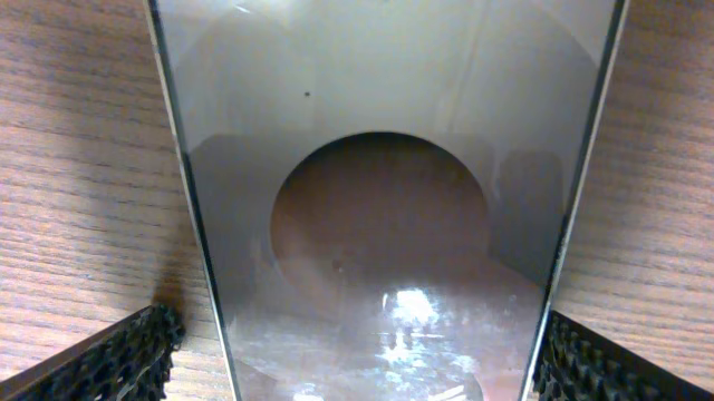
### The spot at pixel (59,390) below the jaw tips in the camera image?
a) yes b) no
a) yes

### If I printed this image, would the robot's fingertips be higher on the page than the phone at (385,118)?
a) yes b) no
b) no

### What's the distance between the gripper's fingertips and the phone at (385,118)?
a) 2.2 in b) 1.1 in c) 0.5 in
a) 2.2 in

